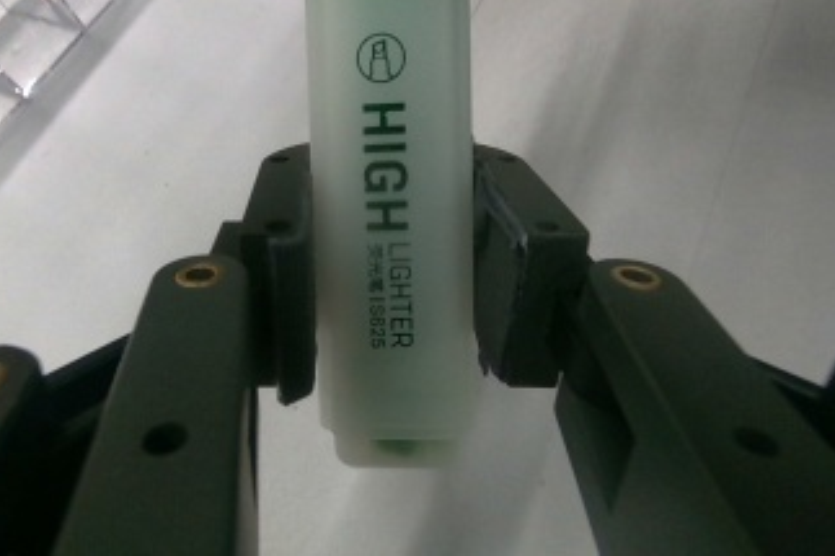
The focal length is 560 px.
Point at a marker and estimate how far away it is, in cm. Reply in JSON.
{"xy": [389, 3], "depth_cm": 8.5}
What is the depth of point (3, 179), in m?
0.22
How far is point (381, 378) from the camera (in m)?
0.09
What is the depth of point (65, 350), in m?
0.18
